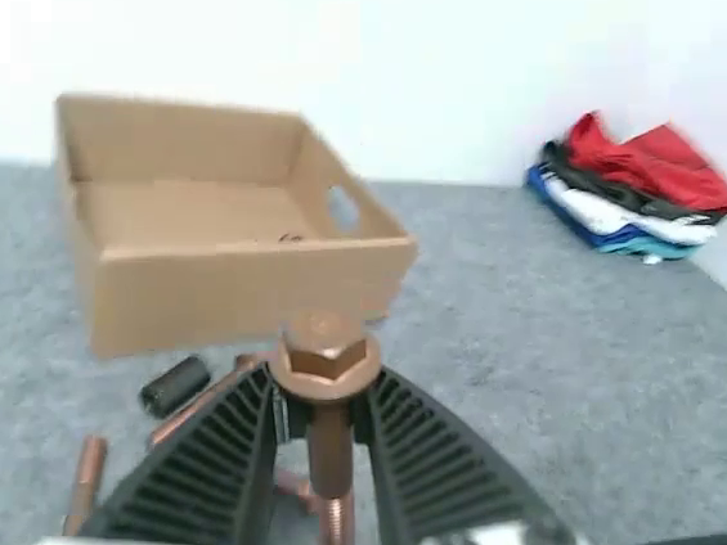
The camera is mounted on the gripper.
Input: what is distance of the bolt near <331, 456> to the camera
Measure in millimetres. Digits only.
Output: 125
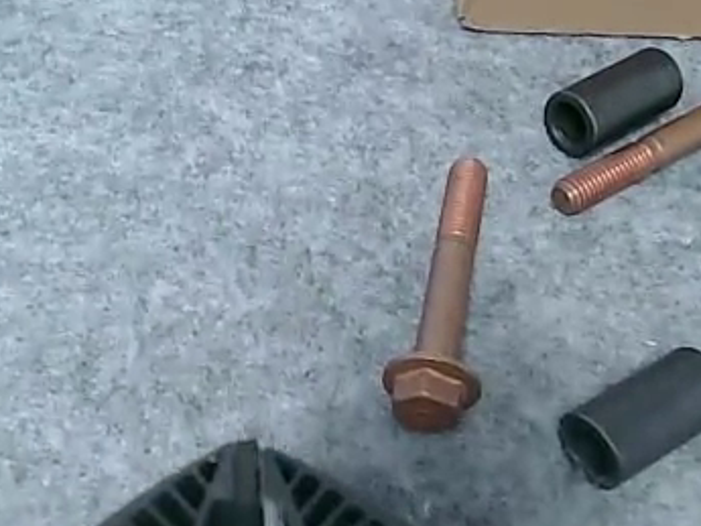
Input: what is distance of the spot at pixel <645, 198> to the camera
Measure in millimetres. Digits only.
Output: 244
